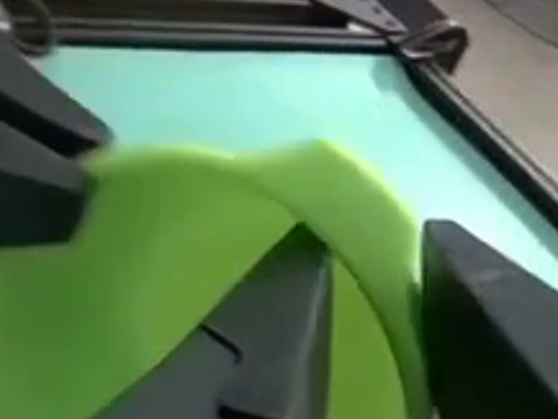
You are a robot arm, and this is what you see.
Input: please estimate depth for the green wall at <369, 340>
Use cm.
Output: About 10.9 cm.
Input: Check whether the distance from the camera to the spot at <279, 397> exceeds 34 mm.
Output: Yes.
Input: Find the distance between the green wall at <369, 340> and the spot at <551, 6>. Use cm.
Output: Just about 354.2 cm.
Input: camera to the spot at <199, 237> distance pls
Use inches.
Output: About 4.7 in.
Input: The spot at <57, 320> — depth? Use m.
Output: Estimated at 0.119 m.
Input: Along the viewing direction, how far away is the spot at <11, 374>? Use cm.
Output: It's 12.0 cm away.
